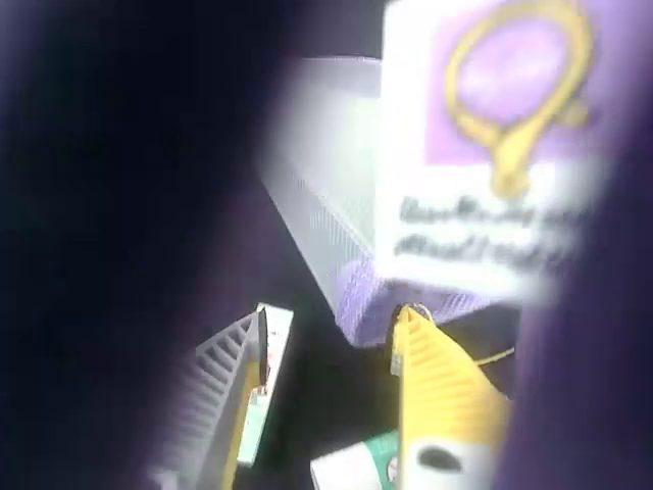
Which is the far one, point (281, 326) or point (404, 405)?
point (281, 326)
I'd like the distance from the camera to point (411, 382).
about 3.9 inches
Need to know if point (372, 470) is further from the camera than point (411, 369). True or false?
true
